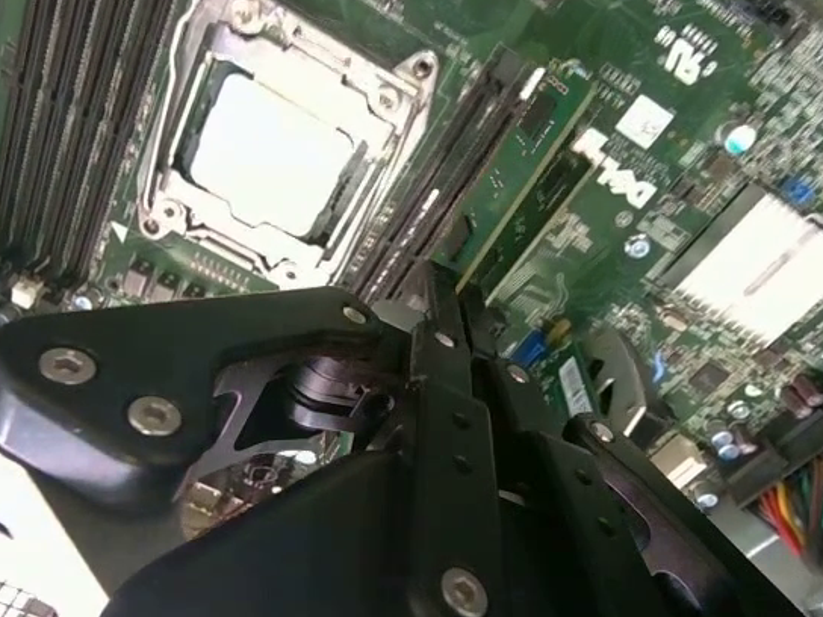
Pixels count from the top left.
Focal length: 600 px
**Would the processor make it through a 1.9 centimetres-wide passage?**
No.

